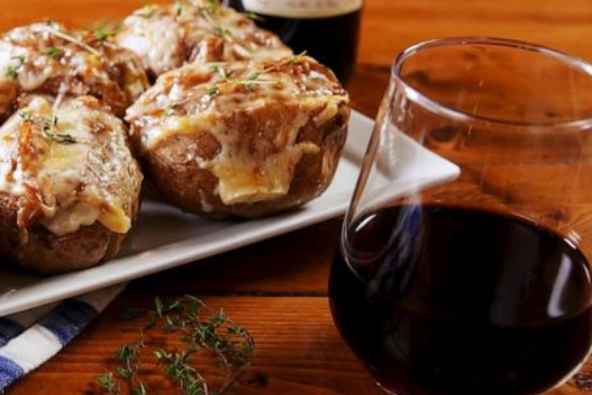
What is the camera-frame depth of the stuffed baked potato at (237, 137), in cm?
85.0
